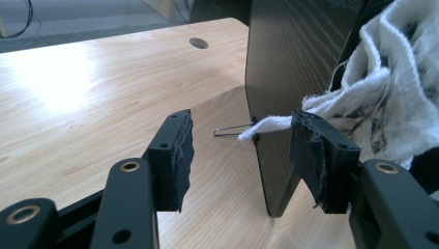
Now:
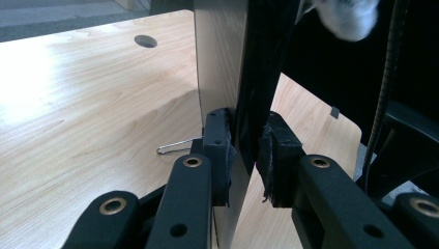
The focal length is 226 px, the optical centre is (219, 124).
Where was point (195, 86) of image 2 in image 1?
[242, 83]
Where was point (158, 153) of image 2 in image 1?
[215, 134]
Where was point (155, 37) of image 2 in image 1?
[207, 40]
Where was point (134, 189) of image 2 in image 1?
[196, 161]
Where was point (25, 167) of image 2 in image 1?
[114, 134]
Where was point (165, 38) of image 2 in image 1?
[215, 41]
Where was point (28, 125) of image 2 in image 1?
[114, 103]
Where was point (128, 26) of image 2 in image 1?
[183, 30]
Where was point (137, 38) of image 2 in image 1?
[191, 40]
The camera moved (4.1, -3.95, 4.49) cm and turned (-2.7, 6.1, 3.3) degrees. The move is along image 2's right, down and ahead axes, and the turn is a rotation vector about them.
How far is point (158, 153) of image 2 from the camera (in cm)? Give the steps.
Same point in image 1: (215, 134)
Lens distortion: small
Corrected for the turn = (215, 134) rotated by (2.7, -6.1, -3.3) degrees = (191, 124)
Parallax in x = 191 − 158 = 33 px
Pixels from centre = 191 − 219 = -28 px
Depth = (focal length × move right − pixels from centre × move ahead) ÷ parallax = (226 × 4.1 − (-28) × 4.49) ÷ 33 = (926.6 − (-125.72)) ÷ 33 = 1052.32 ÷ 33 = 31.9 cm
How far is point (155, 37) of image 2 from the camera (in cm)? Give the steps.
Same point in image 1: (207, 40)
Lens distortion: small
Corrected for the turn = (207, 40) rotated by (2.7, -6.1, -3.3) degrees = (177, 28)
Parallax in x = 177 − 155 = 22 px
Pixels from centre = 177 − 219 = -42 px
Depth = (focal length × move right − pixels from centre × move ahead) ÷ parallax = (226 × 4.1 − (-42) × 4.49) ÷ 22 = (926.6 − (-188.58)) ÷ 22 = 1115.18 ÷ 22 = 50.7 cm
